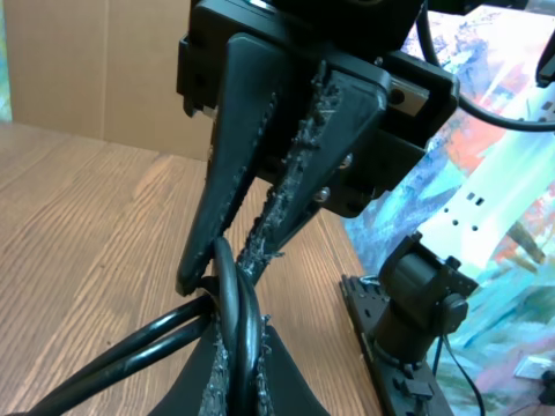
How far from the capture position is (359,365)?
0.471 metres

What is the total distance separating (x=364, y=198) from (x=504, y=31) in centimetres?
89.0

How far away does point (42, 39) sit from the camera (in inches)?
29.94

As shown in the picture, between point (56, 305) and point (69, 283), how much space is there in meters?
0.039

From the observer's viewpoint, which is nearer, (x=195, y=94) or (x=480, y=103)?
(x=195, y=94)

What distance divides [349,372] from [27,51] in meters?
0.885

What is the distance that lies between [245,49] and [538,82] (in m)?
0.372

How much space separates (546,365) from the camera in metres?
1.361

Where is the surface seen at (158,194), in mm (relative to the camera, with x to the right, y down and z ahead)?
(-230, -26, 712)

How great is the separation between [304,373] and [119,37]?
2.435 ft

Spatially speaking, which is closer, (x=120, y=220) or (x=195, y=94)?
(x=195, y=94)

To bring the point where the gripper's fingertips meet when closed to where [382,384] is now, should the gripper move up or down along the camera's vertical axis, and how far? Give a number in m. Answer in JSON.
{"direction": "down", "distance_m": 0.164}

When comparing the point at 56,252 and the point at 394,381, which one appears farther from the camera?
the point at 56,252

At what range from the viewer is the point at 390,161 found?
6.02 inches

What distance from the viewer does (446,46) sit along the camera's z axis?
85.0cm

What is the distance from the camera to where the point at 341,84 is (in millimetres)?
119

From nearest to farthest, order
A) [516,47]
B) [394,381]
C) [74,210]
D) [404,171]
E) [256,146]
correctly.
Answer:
[256,146] → [404,171] → [394,381] → [74,210] → [516,47]

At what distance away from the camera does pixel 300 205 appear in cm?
11.1

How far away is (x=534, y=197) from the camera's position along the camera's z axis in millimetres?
384

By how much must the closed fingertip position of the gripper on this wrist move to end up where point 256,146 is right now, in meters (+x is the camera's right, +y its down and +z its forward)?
(0.002, -0.052, 0.019)

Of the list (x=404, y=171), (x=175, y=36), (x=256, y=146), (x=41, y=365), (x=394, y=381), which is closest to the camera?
(x=256, y=146)

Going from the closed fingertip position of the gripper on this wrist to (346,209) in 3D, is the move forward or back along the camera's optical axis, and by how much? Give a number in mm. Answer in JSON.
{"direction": "forward", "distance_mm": 76}

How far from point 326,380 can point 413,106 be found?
37.8 cm

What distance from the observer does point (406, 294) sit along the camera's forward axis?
40.4cm

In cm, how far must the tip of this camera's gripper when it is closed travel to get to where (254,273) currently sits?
1.9

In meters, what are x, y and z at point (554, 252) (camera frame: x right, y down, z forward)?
(0.792, 0.128, 1.134)

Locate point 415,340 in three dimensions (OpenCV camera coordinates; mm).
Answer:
(152, 147, 427)
